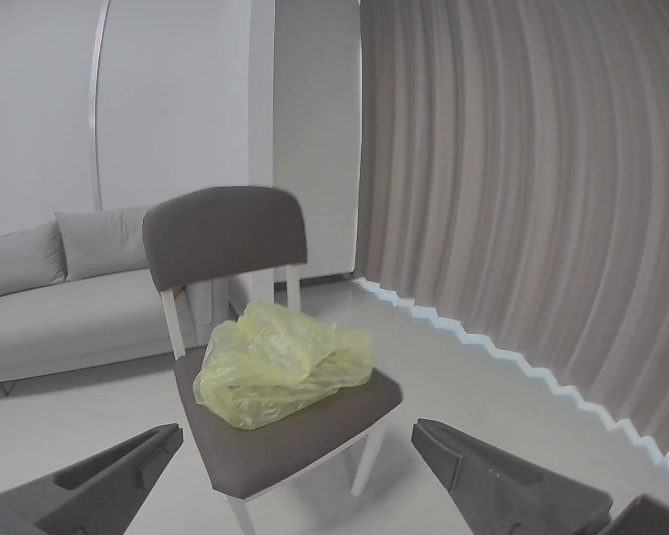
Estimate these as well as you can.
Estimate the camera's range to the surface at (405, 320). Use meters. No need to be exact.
approx. 1.67 m
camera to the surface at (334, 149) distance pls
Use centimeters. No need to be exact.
approx. 203 cm
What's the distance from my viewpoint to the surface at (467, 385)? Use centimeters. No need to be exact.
approx. 106 cm
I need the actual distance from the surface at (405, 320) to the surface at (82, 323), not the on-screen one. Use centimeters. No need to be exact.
approx. 179 cm
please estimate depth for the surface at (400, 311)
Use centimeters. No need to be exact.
approx. 180 cm
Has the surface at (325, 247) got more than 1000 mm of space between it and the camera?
yes
